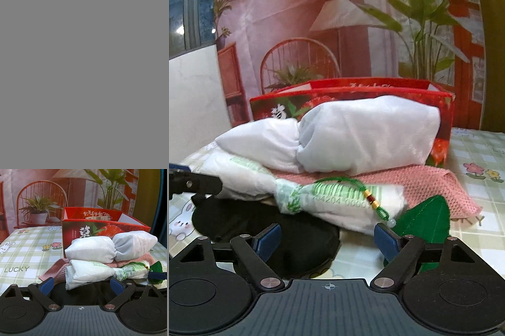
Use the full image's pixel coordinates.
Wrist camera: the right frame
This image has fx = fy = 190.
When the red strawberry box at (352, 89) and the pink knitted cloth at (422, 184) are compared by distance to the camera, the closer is the pink knitted cloth.
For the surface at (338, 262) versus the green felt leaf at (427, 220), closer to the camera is the green felt leaf at (427, 220).
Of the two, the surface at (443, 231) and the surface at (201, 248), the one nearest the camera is the surface at (201, 248).
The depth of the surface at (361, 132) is 6.9 inches.
